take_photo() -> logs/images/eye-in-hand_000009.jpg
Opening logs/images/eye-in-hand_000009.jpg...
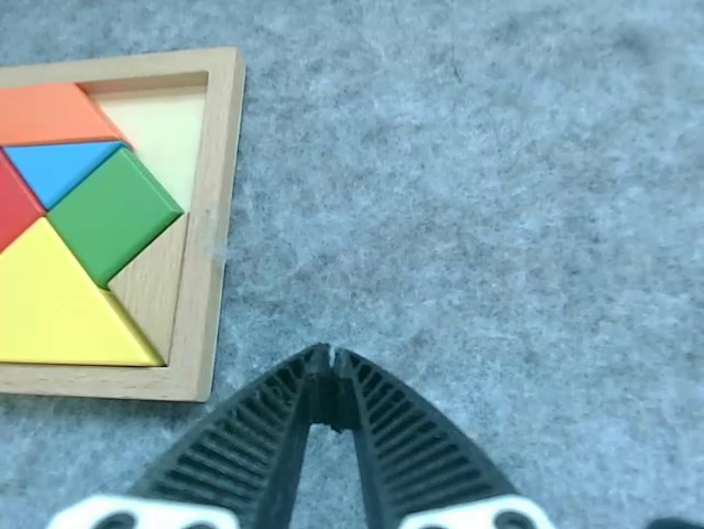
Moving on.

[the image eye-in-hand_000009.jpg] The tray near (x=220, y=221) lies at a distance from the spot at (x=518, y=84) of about 10 cm.
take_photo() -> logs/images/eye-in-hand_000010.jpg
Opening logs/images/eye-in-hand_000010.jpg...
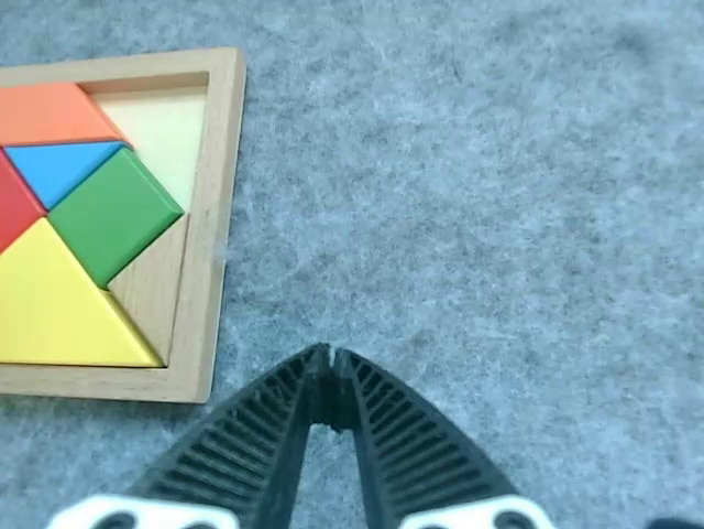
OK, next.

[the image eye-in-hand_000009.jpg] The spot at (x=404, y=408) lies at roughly 10 cm from the camera.
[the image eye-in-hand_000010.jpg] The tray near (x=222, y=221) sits 16 cm from the camera.
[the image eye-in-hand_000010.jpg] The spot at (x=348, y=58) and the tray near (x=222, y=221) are 7 cm apart.
